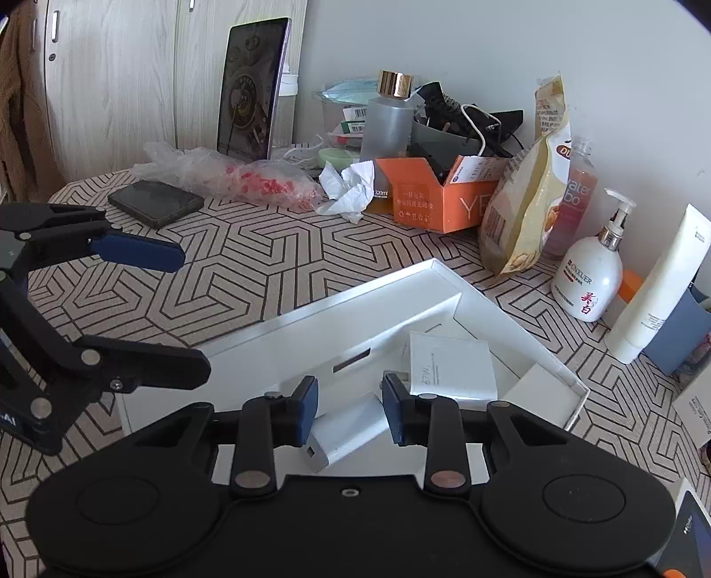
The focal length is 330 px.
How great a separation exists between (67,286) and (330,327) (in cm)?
28.5

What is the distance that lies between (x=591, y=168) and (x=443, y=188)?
208mm

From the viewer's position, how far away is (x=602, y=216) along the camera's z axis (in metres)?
0.340

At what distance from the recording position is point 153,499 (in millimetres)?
44

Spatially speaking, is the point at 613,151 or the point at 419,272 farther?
the point at 613,151

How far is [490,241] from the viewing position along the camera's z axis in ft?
1.057

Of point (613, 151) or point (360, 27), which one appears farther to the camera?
point (360, 27)

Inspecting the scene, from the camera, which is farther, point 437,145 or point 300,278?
point 437,145

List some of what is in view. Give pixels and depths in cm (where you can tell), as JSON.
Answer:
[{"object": "white box", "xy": [356, 300], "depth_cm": 23.6}, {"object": "small white charger", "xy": [345, 433]}, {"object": "bigger white adapter", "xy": [453, 371], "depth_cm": 20.2}]

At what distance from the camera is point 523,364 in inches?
9.06

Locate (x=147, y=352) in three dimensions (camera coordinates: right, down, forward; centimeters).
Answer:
(-7.0, 1.5, 9.9)

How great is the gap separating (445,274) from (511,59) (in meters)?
0.408

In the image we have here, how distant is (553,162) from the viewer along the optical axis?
230mm

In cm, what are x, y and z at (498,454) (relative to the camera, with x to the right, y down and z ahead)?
(3.7, 3.6, 7.1)

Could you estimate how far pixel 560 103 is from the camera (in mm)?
200

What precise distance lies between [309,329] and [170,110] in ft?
2.888

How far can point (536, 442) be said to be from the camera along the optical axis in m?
0.074

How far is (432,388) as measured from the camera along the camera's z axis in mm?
191
